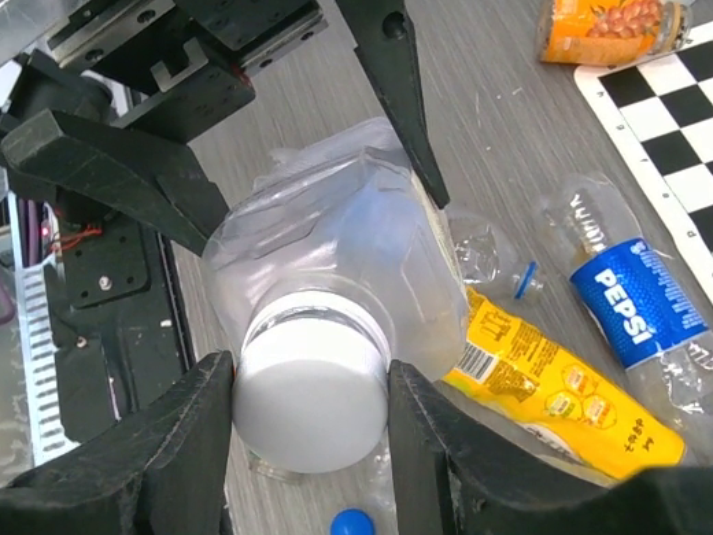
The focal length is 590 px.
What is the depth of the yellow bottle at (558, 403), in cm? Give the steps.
Physical size ≈ 5.7 cm
Opposite edges: (539, 436), (583, 362)
Apparent size = sqrt((583 - 539)^2 + (436 - 362)^2) = 86 px
Depth = focal length * physical size / apparent size = 590 * 5.7 / 86 = 39.1 cm
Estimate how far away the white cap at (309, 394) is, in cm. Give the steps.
Physical size ≈ 4.6 cm
Opposite edges: (306, 472), (315, 292)
Apparent size = sqrt((315 - 306)^2 + (472 - 292)^2) = 180 px
Depth = focal length * physical size / apparent size = 590 * 4.6 / 180 = 15.1 cm
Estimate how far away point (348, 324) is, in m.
0.153
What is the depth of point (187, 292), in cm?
49.5
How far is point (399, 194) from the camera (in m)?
0.196
